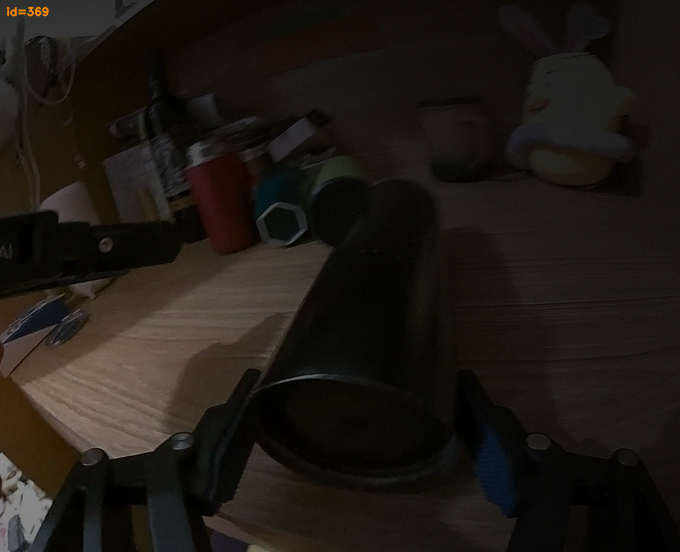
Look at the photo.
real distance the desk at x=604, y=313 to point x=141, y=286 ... 17 in
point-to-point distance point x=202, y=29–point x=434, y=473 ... 26 in
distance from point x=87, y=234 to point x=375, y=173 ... 19 in
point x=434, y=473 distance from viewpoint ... 4 in
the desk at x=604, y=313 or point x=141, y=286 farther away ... point x=141, y=286
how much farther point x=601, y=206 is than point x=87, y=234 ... 7 in
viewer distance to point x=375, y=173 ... 21 in
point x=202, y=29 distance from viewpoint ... 16 in
